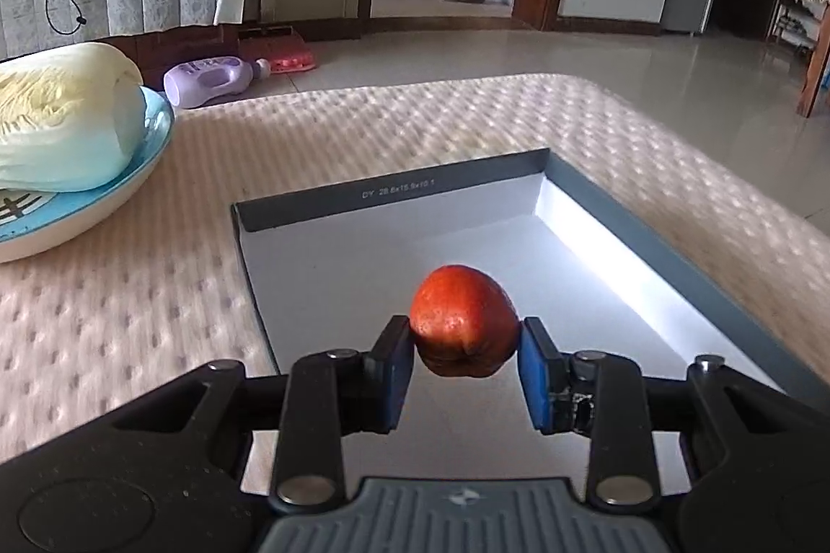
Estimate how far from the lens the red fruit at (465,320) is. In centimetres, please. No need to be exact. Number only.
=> 14
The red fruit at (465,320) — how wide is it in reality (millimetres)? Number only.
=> 30
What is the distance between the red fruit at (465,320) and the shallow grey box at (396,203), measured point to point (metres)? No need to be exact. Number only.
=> 0.13
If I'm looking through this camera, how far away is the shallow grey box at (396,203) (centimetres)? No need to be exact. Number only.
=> 26
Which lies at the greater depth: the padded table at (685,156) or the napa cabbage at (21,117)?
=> padded table
